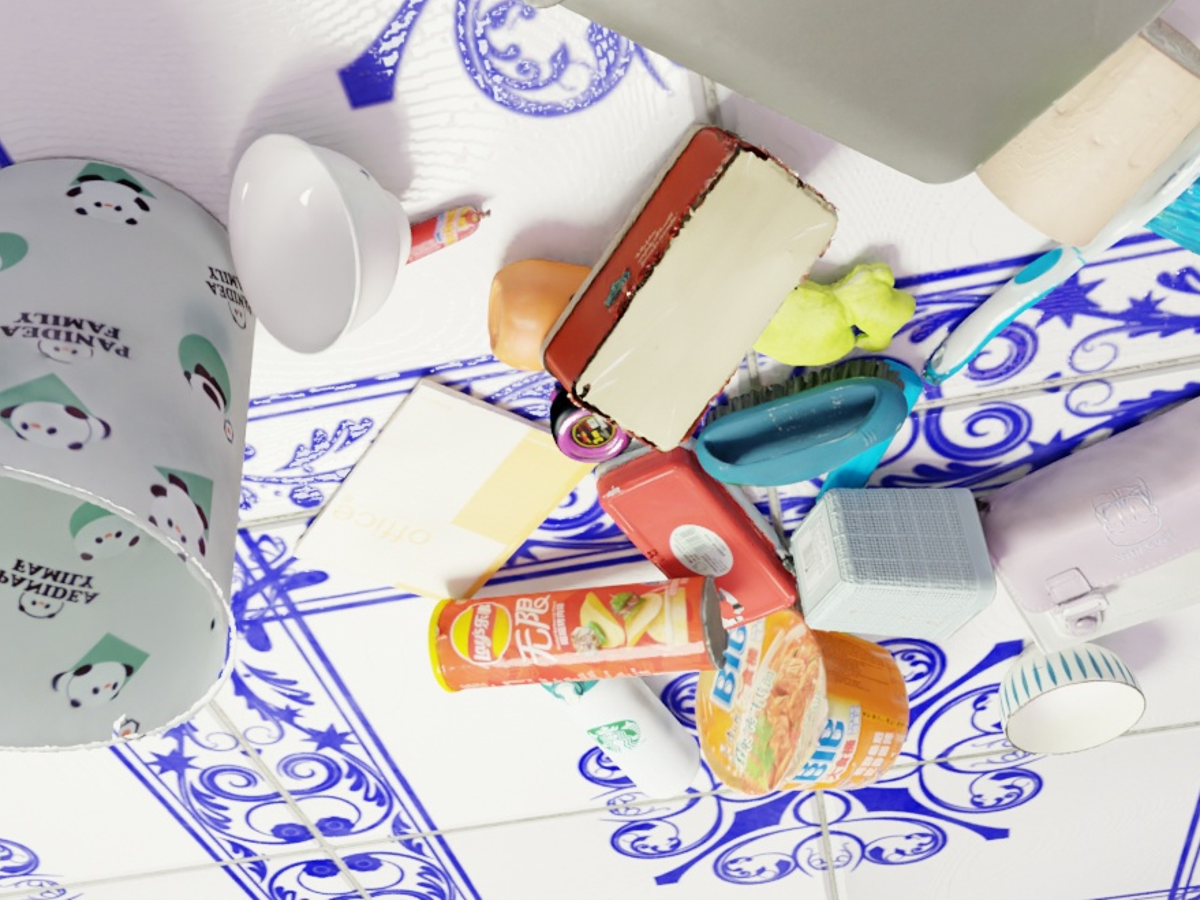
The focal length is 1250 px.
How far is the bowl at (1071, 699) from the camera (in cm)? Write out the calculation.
Opposite edges: (998, 702), (1146, 702)
Actual span parallel to the image plane ≈ 12.5 cm
Apparent span = 1146 − 998 = 148 px
Depth = focal length × actual span ÷ apparent span = 1250 × 12.5 ÷ 148 = 105.6 cm
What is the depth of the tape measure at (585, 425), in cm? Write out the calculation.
Opposite edges: (551, 401), (624, 452)
Actual span parallel to the image plane ≈ 5.8 cm
Apparent span = √((624 − 551)² + (452 − 401)²) = 89 px
Depth = focal length × actual span ÷ apparent span = 1250 × 5.8 ÷ 89 = 81.5 cm
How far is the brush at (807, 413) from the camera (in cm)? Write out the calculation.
Opposite edges: (697, 457), (920, 387)
Actual span parallel to the image plane ≈ 15.2 cm
Apparent span = √((920 − 697)² + (457 − 387)²) = 234 px
Depth = focal length × actual span ÷ apparent span = 1250 × 15.2 ÷ 234 = 81.2 cm
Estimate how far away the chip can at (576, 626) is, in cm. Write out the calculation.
Opposite edges: (428, 647), (723, 621)
Actual span parallel to the image plane ≈ 21.8 cm
Apparent span = √((723 − 428)² + (647 − 621)²) = 296 px
Depth = focal length × actual span ÷ apparent span = 1250 × 21.8 ÷ 296 = 92.1 cm
